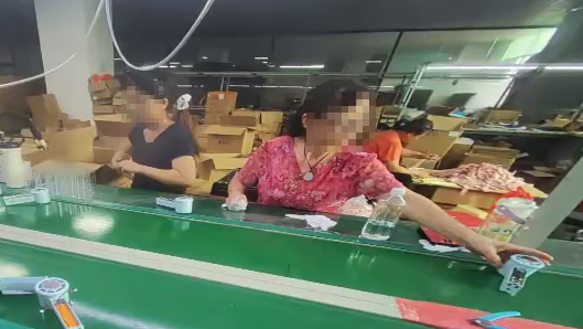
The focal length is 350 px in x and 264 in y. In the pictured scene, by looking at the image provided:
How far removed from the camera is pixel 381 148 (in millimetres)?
3415

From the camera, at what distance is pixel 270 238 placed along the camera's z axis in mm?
1348

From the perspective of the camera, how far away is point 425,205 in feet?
3.700

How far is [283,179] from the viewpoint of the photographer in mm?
1289

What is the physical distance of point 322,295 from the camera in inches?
28.22

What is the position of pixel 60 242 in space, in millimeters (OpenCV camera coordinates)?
(-528, 212, 701)

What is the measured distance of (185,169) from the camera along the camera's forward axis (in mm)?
1396

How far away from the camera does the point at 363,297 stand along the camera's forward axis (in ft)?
2.416

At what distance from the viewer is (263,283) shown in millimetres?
702

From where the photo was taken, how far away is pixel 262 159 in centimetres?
132.8

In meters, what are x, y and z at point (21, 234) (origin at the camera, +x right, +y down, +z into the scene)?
(-0.639, 0.189, 0.695)

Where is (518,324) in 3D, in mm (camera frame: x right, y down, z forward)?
(411, 395, 744)
